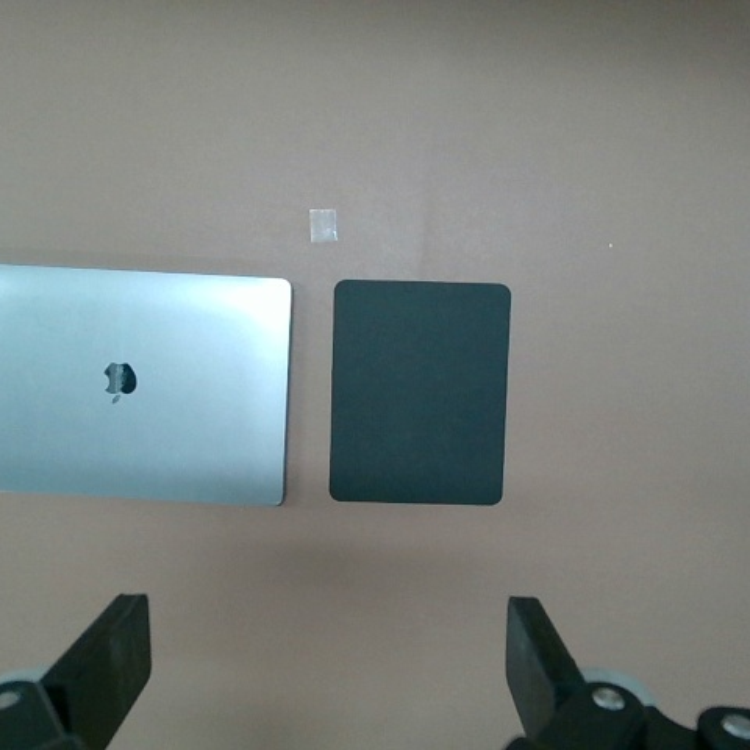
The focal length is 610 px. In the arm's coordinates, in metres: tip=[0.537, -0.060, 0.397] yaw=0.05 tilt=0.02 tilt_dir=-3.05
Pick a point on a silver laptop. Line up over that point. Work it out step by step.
Silver laptop: at (124, 383)
Going straight down, the gripper lands at: (365, 410)
Error right in the image ≈ -0.221 m
Error up in the image ≈ 0.031 m
Image right, in the arm's axes = (cos(yaw), sin(yaw)) = (cos(0.05), sin(0.05)) = (0.999, 0.050)
Image up, in the arm's axes = (-sin(yaw), cos(yaw)) = (-0.050, 0.999)
Move = error right × image right + error up × image up = -0.221 × (0.999, 0.050) + 0.031 × (-0.050, 0.999) = (-0.222, 0.020) m
New position = tip + move = (0.537, -0.060) + (-0.222, 0.020) = (0.315, -0.040) m
Distance to move = √((-0.222)² + 0.020²) = 0.223 m
Lined up before the move (within 0.02 m)? 0.223 ≥ 0.02, so no
